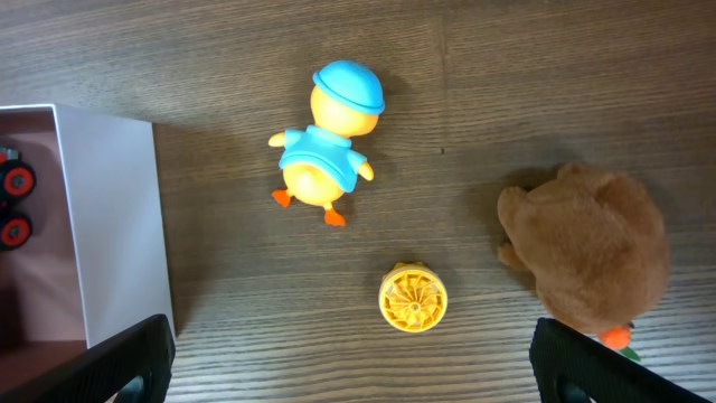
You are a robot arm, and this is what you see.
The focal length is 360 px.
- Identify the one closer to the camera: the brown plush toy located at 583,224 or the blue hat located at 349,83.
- the brown plush toy
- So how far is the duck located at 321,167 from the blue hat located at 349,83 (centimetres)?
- 5.9 centimetres
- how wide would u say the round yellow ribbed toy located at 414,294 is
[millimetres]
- 50 millimetres
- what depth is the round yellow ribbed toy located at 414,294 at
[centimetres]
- 27.0 centimetres
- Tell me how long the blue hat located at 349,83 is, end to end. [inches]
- 1.8 inches
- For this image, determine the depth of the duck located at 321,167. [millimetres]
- 244 millimetres
